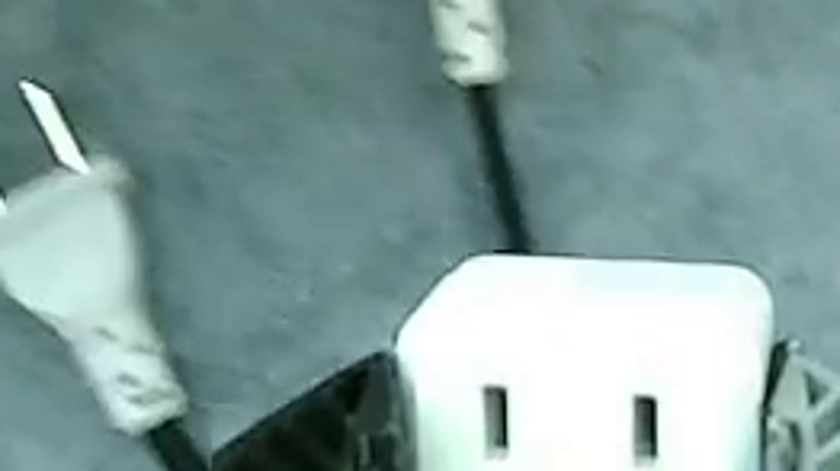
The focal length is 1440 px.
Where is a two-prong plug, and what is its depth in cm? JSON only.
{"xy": [52, 238], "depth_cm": 20.8}
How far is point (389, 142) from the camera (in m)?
0.211
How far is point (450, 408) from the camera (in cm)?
13.2
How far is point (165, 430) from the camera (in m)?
0.216
